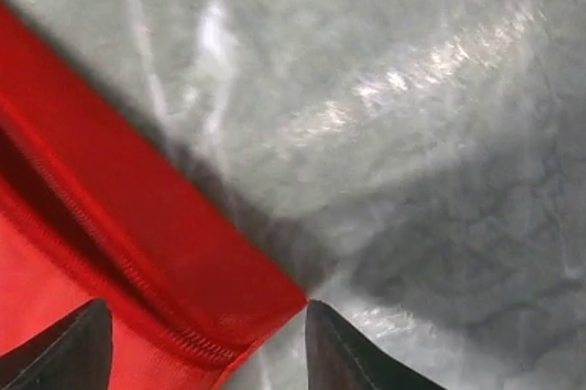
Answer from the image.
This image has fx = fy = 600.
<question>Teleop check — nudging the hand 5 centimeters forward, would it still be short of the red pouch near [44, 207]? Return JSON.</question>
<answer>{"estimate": false}</answer>
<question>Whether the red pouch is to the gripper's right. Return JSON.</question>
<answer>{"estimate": false}</answer>
